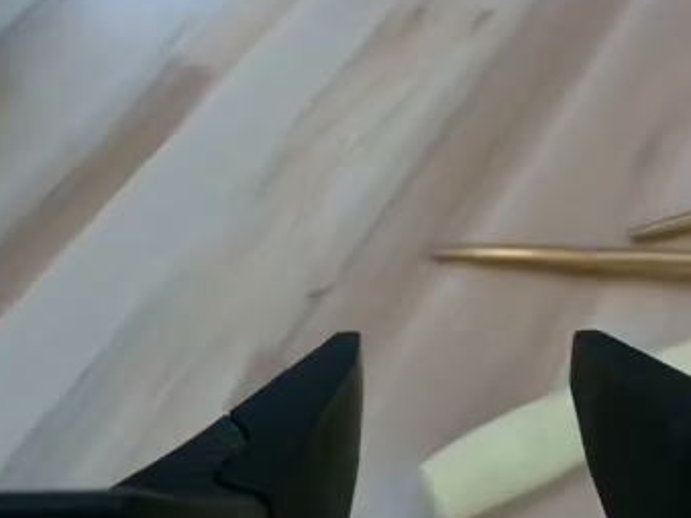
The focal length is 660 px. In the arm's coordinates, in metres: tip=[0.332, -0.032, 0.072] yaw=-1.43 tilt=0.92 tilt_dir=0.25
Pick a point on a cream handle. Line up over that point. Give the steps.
Cream handle: pixel (520, 451)
Going straight down, the gripper lands at: (491, 475)
Offset right in the picture: about 0.009 m
Offset up in the picture: about 0.007 m
Picture right, in the arm's axes = (cos(yaw), sin(yaw)) = (cos(-1.43), sin(-1.43)) = (0.140, -0.990)
Picture up, in the arm's axes = (-sin(yaw), cos(yaw)) = (0.990, 0.140)
Move = offset right * picture right + offset up * picture up = 0.009 * (0.140, -0.990) + 0.007 * (0.990, 0.140) = (0.008, -0.008) m
Target = tip + move = (0.332, -0.032) + (0.008, -0.008) = (0.340, -0.040) m
Length of the move = sqrt(0.008^2 + (-0.008)^2) = 0.011 m
Already lined up (within 0.02 m)? 0.011 < 0.02, so yes
